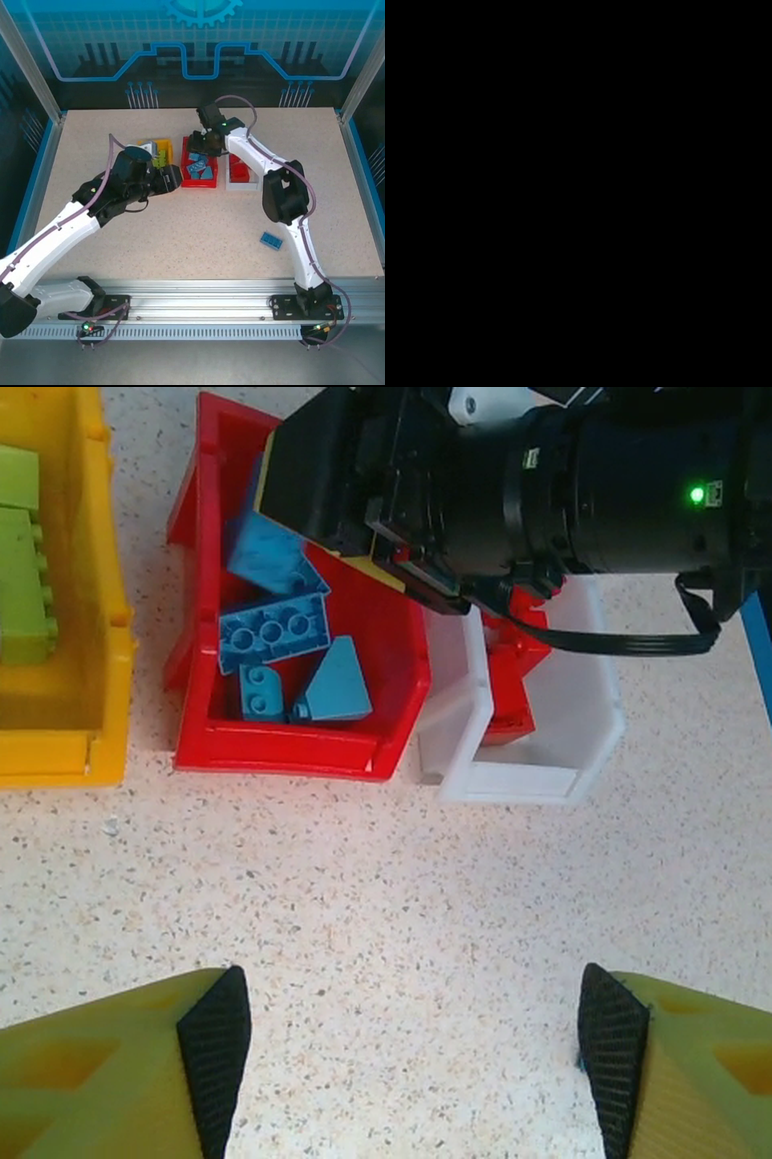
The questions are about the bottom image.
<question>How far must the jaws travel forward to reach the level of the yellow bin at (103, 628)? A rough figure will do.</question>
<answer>~18 cm</answer>
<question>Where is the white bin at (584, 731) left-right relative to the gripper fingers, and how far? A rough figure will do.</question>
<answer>11 cm right</answer>
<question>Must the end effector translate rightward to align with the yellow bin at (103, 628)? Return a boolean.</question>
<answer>false</answer>
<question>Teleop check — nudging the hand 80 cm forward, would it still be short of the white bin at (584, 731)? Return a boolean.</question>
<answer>false</answer>
